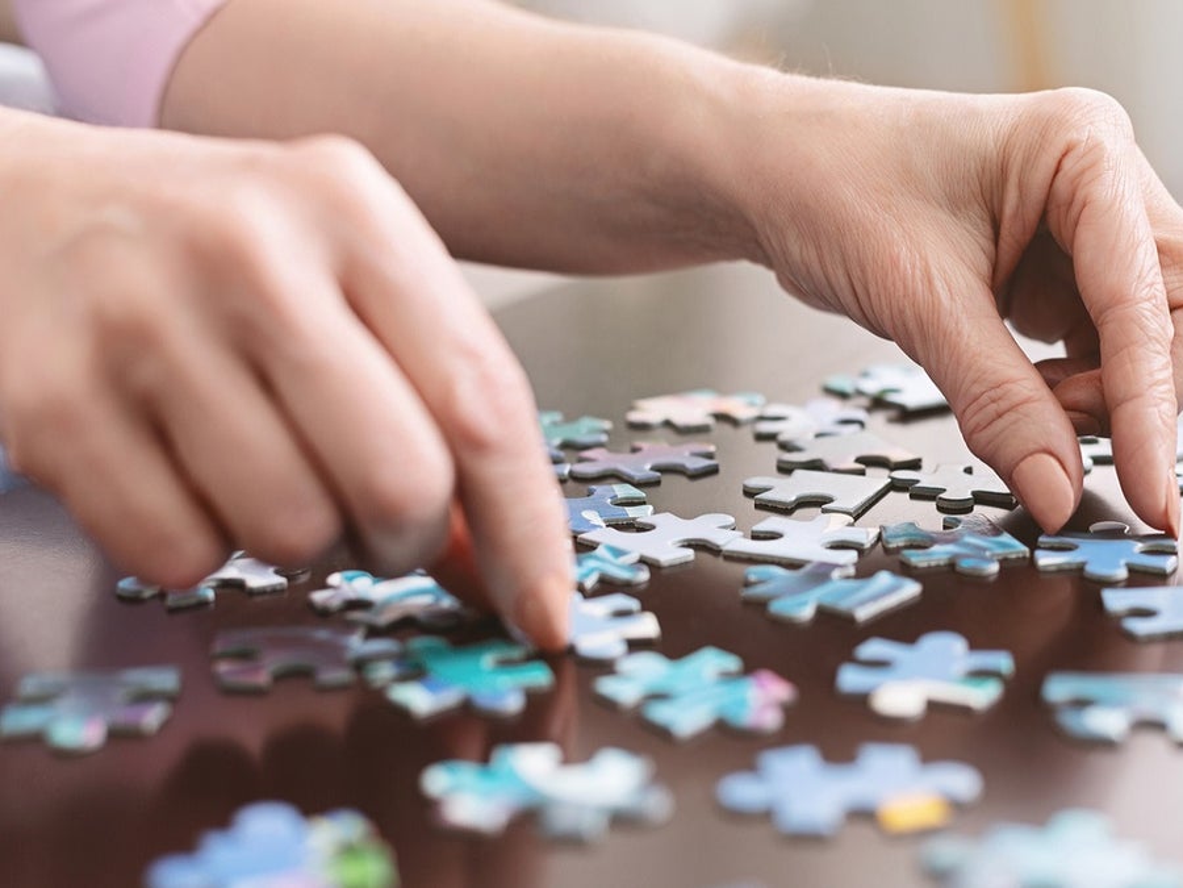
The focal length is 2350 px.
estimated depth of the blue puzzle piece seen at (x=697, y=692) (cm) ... 36.7
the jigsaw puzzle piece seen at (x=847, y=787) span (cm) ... 3.8
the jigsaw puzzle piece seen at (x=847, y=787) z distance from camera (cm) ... 33.9
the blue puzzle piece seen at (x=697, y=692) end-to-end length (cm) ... 3.1
